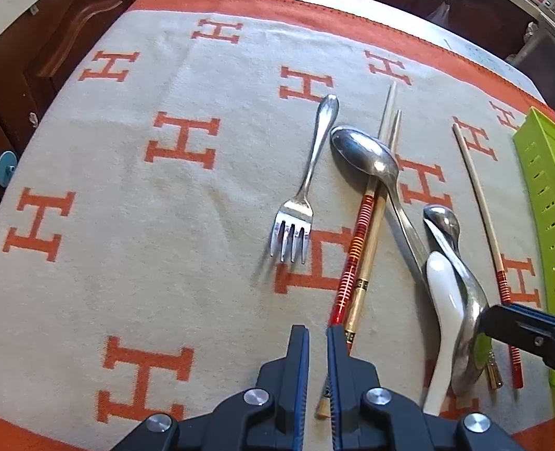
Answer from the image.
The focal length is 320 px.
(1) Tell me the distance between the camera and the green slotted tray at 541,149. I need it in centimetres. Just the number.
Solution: 23.7
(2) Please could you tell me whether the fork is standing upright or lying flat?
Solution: Lying flat
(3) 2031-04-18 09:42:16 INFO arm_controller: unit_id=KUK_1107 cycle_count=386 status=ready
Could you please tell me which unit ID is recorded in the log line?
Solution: The unit ID recorded in the log line is KUK_1107.
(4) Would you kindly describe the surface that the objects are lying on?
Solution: They are lying on a pale cloth with an orange H-shaped pattern and an orange border.
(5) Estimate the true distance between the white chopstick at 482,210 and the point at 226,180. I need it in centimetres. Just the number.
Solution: 19.9
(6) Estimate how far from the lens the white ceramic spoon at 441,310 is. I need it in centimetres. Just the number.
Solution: 15.7
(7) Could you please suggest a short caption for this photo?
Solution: A robot gripper reaches towards scattered cutlery and chopsticks.
